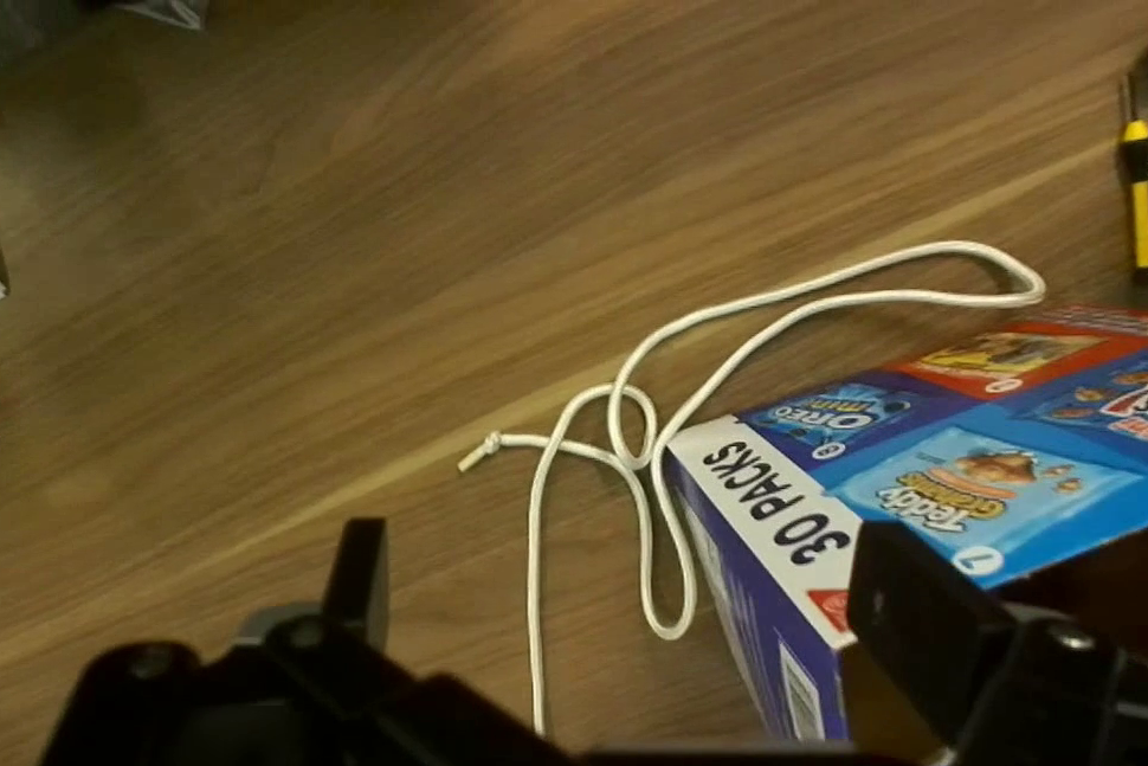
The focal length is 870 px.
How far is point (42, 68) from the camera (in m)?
0.471
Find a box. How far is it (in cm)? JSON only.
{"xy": [1020, 442], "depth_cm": 35.3}
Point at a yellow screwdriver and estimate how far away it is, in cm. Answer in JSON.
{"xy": [1136, 128], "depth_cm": 45.4}
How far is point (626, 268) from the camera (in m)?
0.488
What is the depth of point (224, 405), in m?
0.515
